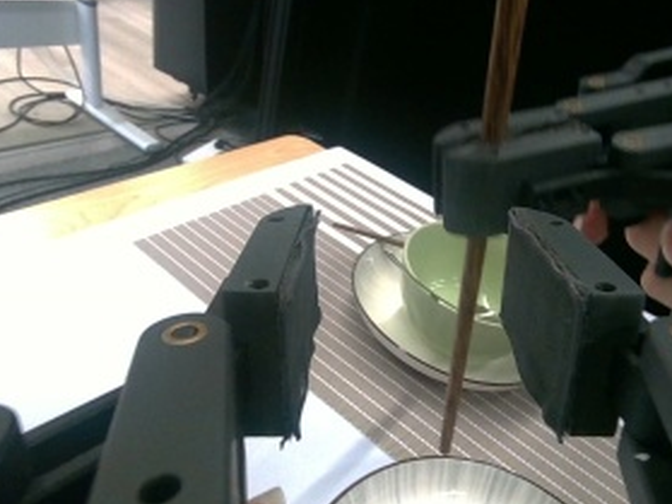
Tell me how far into the scene the point at (x=528, y=157) sits, measured from the camera.
Answer:
12.4 cm
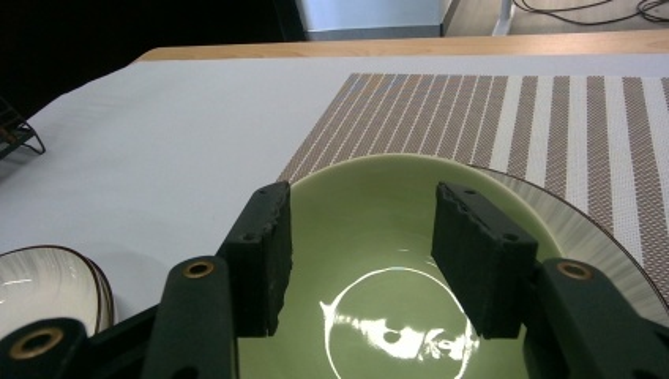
Tell me how far into the scene the point at (x=433, y=300) sits, measured from the camera.
Answer:
17.0 cm
